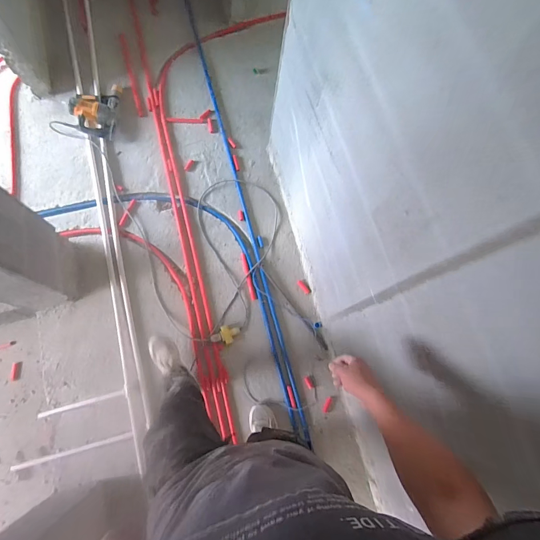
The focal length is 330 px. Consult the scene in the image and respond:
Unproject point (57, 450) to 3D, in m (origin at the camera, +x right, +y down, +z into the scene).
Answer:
(-0.924, 0.783, 1.339)

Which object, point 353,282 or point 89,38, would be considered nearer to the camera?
point 353,282

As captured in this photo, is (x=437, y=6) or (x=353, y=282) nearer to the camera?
(x=437, y=6)

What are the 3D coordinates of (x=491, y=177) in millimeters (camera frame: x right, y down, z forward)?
(326, -136, 511)

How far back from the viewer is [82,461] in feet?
4.36

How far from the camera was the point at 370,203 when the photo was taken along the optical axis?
87.9cm

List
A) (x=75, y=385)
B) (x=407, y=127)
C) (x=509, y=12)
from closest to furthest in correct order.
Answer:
(x=509, y=12) < (x=407, y=127) < (x=75, y=385)

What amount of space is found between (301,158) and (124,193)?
92.8 centimetres

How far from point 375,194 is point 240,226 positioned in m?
0.93

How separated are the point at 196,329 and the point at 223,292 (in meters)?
0.22

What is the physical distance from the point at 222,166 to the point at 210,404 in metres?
1.19

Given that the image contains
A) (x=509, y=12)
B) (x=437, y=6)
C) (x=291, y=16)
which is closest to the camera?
(x=509, y=12)

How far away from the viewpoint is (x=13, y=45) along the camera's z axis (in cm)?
149.0

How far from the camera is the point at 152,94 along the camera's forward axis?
1811mm

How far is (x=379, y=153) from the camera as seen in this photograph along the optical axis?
2.584 ft

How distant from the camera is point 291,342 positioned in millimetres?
1534

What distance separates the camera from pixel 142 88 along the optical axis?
1.81m

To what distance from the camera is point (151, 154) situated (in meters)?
1.71

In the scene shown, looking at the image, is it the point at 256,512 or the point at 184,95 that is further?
the point at 184,95

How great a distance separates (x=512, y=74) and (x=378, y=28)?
1.116ft

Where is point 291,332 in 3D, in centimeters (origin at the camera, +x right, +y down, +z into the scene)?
(9.7, 29.7, 154.4)

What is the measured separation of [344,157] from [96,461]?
1536mm

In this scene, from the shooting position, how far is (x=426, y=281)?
71.7 centimetres
